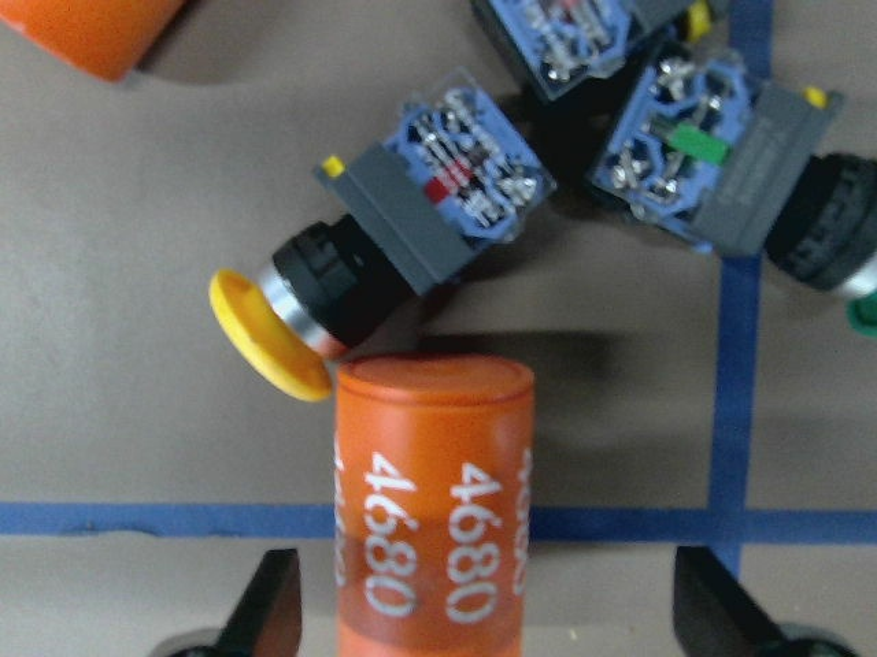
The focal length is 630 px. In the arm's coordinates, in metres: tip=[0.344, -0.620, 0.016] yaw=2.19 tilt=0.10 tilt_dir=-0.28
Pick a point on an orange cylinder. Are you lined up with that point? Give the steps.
Orange cylinder: at (433, 438)
Spot straight below the gripper: (491, 558)
Offset right in the picture: about -0.012 m
Offset up in the picture: about 0.040 m
Picture right, in the arm's axes = (cos(yaw), sin(yaw)) = (cos(2.19), sin(2.19)) = (-0.580, 0.814)
Picture up, in the arm's axes = (-sin(yaw), cos(yaw)) = (-0.814, -0.580)
Move = offset right * picture right + offset up * picture up = -0.012 * (-0.580, 0.814) + 0.040 * (-0.814, -0.580) = (-0.026, -0.033) m
Target = tip + move = (0.344, -0.620) + (-0.026, -0.033) = (0.318, -0.653) m
Length of the move = sqrt((-0.026)^2 + (-0.033)^2) = 0.042 m
Lined up (within 0.02 m)? 0.042 >= 0.02, so no
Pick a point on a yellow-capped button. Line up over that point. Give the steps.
Yellow-capped button: at (278, 355)
Spot straight below the gripper: (491, 558)
Offset right in the picture: about -0.047 m
Offset up in the picture: about 0.054 m
Picture right, in the arm's axes = (cos(yaw), sin(yaw)) = (cos(2.19), sin(2.19)) = (-0.580, 0.814)
Picture up, in the arm's axes = (-sin(yaw), cos(yaw)) = (-0.814, -0.580)
Move = offset right * picture right + offset up * picture up = -0.047 * (-0.580, 0.814) + 0.054 * (-0.814, -0.580) = (-0.017, -0.070) m
Target = tip + move = (0.344, -0.620) + (-0.017, -0.070) = (0.327, -0.690) m
Length of the move = sqrt((-0.017)^2 + (-0.070)^2) = 0.072 m
Lined up already (within 0.02 m)? 0.072 >= 0.02, so no
